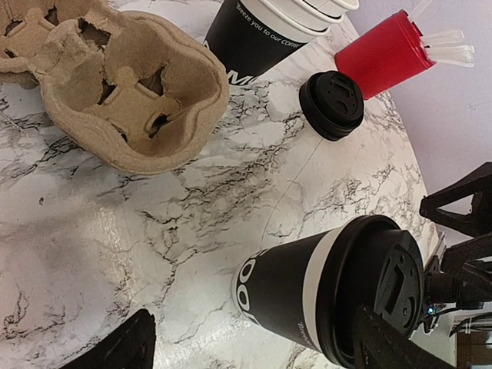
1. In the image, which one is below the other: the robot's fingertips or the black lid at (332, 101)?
The robot's fingertips
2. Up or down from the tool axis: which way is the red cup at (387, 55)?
Up
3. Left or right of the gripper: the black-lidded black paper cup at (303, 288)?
Right
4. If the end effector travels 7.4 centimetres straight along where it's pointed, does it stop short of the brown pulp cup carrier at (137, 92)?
Yes
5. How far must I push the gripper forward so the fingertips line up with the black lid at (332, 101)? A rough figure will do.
About 24 centimetres
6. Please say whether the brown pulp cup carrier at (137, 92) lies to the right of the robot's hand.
No
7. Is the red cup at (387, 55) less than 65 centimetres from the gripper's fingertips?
Yes
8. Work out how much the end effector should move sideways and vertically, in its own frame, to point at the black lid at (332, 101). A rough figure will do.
Right by 10 centimetres, up by 6 centimetres
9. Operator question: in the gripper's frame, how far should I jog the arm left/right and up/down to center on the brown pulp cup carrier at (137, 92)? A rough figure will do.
Left by 8 centimetres, up by 8 centimetres
